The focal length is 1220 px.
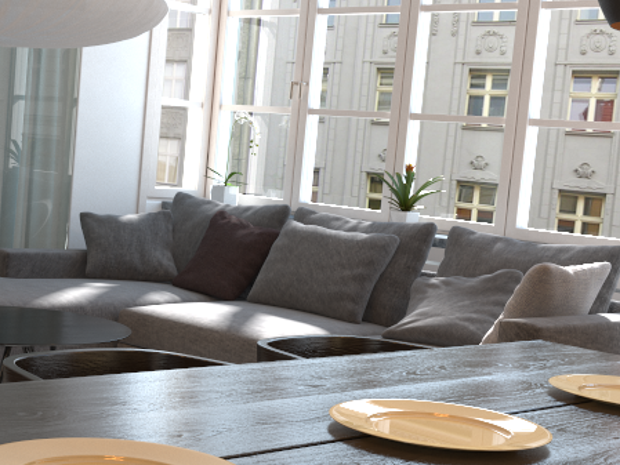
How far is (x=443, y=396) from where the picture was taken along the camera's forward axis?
2.28m

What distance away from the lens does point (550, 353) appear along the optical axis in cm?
300

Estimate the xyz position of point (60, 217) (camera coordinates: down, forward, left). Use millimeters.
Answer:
(-78, 6370, 1309)

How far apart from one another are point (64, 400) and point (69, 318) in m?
2.41

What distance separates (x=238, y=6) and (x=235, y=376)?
42485 millimetres

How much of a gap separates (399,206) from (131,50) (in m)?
1.79

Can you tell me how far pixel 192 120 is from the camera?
1737 inches

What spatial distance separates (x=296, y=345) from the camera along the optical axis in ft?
9.65

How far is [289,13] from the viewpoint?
6695mm

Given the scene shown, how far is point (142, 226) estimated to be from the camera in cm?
613

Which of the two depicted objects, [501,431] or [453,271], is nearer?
[501,431]

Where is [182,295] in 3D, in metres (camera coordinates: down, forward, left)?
(0.30, 5.64, 0.59)

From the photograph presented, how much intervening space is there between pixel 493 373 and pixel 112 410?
1.01m

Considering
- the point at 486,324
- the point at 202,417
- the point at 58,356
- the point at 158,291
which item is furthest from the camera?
the point at 158,291

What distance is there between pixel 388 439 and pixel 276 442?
19 centimetres

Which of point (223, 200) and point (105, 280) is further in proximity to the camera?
point (223, 200)

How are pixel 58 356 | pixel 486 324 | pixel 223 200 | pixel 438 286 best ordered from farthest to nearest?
pixel 223 200, pixel 438 286, pixel 486 324, pixel 58 356

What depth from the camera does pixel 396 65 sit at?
617cm

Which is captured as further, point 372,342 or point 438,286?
point 438,286

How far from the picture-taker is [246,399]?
2.08 metres

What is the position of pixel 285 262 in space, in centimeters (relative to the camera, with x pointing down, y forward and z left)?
(14, 550, 11)

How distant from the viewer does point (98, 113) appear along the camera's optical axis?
6491mm

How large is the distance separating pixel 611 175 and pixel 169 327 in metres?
59.2
